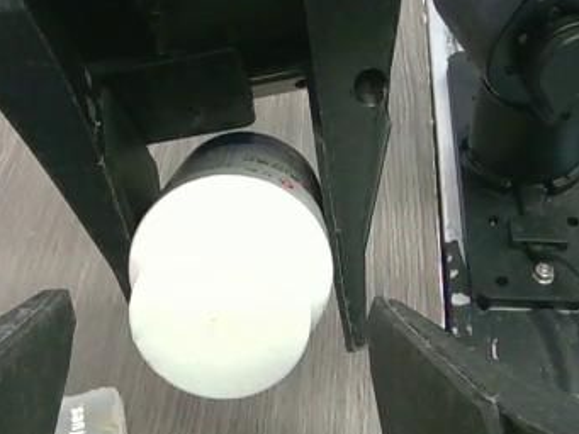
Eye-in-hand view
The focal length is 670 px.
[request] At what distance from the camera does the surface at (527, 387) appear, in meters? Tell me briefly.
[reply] From the lens, the surface at (527, 387) is about 0.097 meters away.
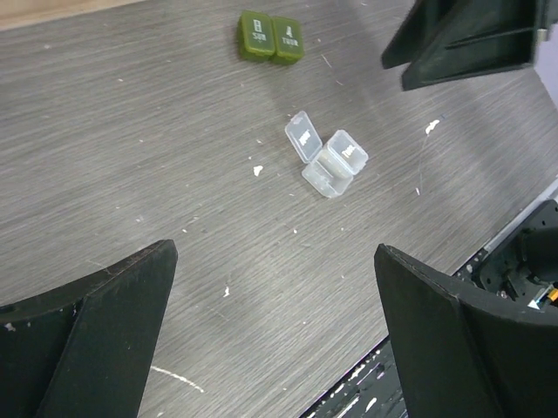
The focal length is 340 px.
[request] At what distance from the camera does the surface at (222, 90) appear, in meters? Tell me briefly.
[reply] From the lens, the surface at (222, 90) is about 0.304 meters away.
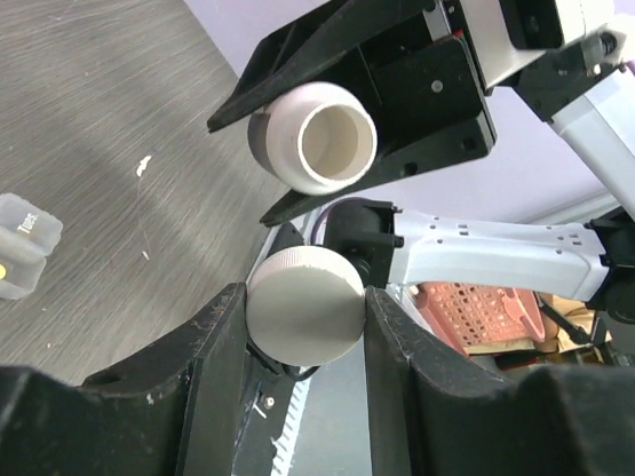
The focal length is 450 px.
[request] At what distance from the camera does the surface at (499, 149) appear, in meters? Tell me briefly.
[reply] From the lens, the surface at (499, 149) is about 0.682 meters away.
